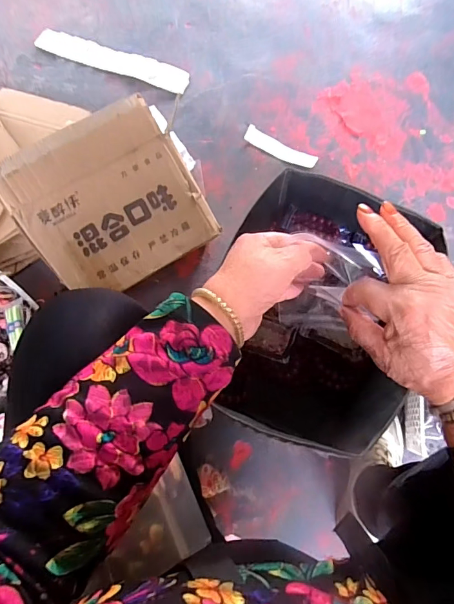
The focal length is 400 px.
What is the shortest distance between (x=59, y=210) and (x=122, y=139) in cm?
15.3

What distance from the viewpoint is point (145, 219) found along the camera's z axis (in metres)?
0.68

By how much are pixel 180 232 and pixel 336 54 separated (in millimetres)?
692

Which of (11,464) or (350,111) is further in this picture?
(350,111)

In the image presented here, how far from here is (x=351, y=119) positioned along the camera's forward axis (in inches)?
37.73

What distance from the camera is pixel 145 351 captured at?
274 mm

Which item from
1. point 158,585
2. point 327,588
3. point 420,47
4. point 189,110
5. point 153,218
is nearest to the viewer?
point 158,585

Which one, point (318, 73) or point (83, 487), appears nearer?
point (83, 487)

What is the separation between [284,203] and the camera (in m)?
0.80

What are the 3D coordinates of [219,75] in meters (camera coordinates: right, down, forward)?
(-0.018, -0.552, 0.982)

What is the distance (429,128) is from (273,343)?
2.178 ft

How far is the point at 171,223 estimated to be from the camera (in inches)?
27.06

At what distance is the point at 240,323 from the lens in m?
0.29

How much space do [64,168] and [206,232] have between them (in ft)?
0.81

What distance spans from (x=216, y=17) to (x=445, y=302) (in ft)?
3.52

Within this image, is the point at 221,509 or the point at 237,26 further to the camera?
the point at 237,26

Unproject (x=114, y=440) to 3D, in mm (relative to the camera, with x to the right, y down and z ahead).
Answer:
(-71, 87, 254)

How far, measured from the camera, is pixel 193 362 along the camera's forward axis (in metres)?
0.27

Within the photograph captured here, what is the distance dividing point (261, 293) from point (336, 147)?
76.3 cm

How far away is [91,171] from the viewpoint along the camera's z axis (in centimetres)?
65.2

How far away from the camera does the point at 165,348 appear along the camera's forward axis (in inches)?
10.66

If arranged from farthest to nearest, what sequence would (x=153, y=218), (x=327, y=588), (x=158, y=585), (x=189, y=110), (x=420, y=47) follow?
(x=420, y=47) → (x=189, y=110) → (x=153, y=218) → (x=327, y=588) → (x=158, y=585)

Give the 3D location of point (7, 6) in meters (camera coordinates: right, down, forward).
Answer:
(-0.559, -0.752, 1.029)
